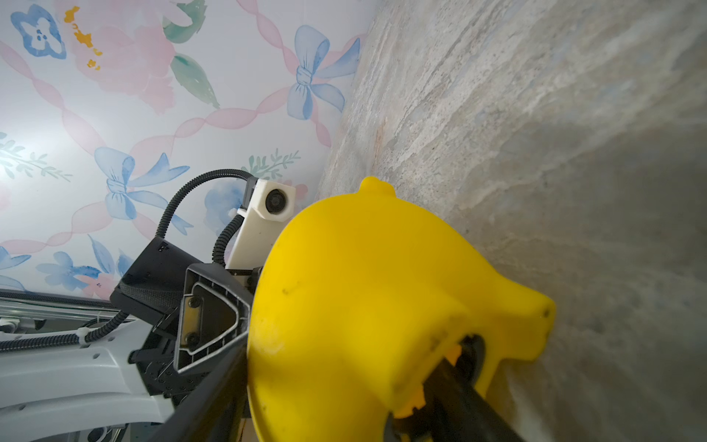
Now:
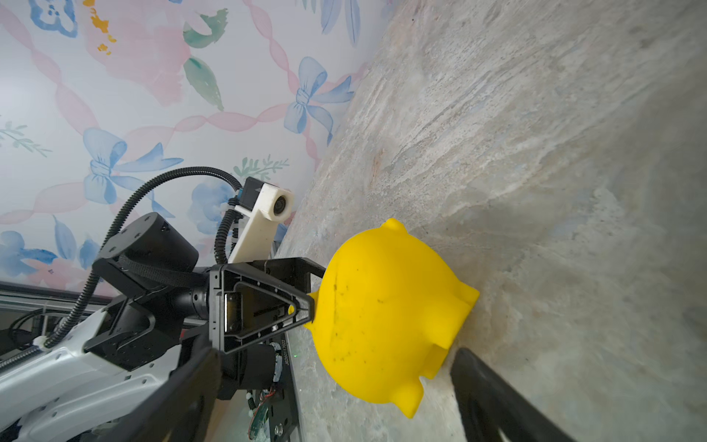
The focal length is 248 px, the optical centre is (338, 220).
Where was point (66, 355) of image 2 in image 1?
moved
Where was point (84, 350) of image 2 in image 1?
moved
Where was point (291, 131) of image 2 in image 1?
[296, 118]
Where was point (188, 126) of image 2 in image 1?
[188, 130]
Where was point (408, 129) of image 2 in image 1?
[415, 80]
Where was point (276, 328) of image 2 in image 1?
moved
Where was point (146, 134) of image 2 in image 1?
[149, 145]
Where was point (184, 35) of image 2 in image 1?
[165, 31]
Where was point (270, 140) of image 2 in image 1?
[275, 132]
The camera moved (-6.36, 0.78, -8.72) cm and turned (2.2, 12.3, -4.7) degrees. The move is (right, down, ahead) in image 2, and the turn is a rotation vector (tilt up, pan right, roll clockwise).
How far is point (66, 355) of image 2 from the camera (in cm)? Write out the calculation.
In image 1: it moved, so can't triangulate
Depth by eye ≈ 25.0 cm
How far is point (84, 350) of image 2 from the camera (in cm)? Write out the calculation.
In image 1: it moved, so can't triangulate
Depth by eye ≈ 24.9 cm
